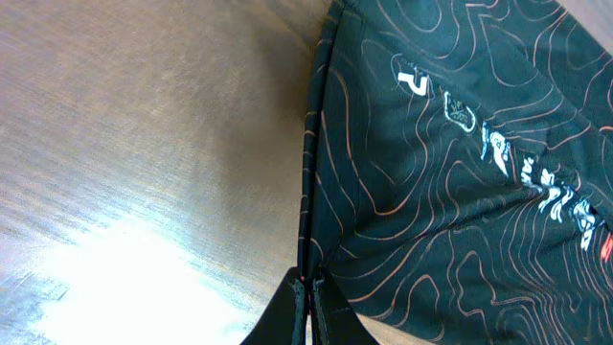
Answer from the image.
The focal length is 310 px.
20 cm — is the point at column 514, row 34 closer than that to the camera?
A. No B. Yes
A
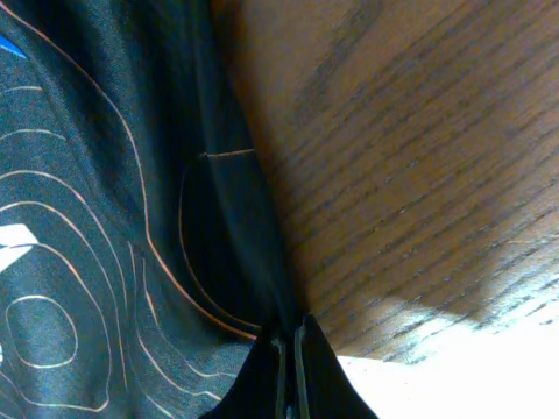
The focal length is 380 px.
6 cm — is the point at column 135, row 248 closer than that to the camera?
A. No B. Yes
A
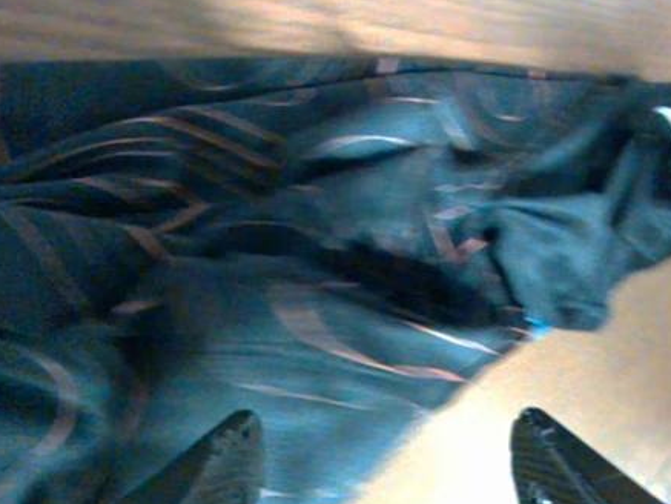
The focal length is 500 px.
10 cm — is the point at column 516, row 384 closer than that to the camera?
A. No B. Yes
A
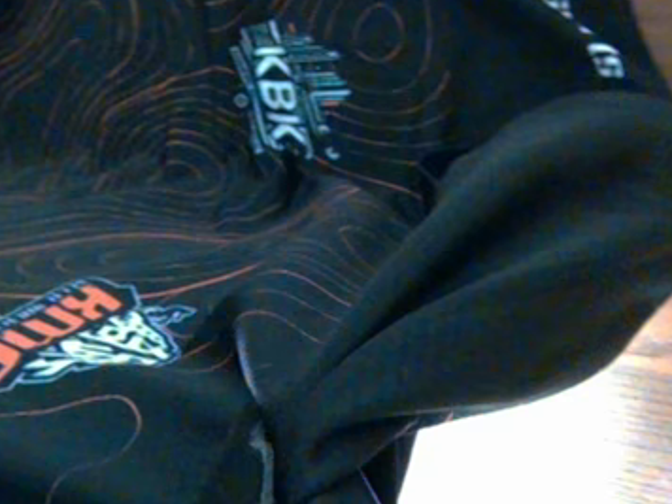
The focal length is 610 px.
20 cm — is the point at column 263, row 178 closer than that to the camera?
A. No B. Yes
A
